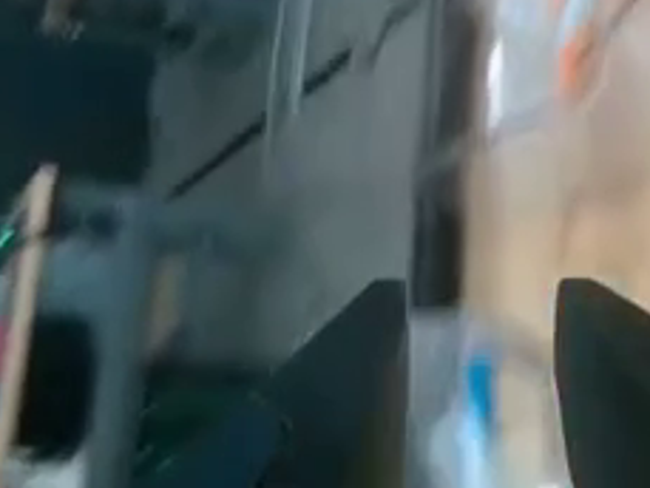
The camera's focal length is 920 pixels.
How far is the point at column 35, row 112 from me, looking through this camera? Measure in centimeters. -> 353.4 cm
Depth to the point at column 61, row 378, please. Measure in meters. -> 3.286 m
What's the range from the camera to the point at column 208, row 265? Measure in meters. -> 3.439 m
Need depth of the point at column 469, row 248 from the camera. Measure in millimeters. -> 436 mm
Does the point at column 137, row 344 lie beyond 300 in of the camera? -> No
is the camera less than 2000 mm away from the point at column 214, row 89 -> No
